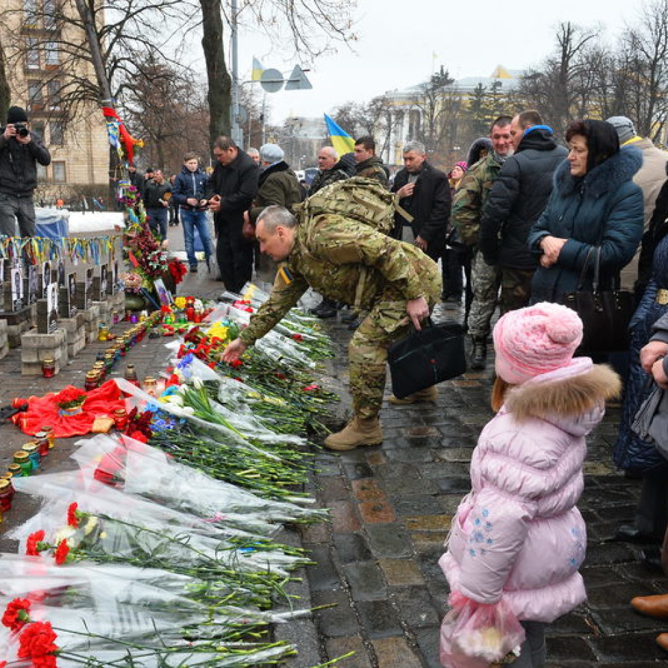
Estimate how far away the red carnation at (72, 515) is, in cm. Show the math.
Opposite edges: (73, 502), (73, 528)
Actual size ≈ 10.1 cm
Size in the image = 528 - 502 = 26 px
Focal length ≈ 680 px
Distance = focal length × actual size / size in the image = 680 × 10.1 / 26 = 264.2 cm
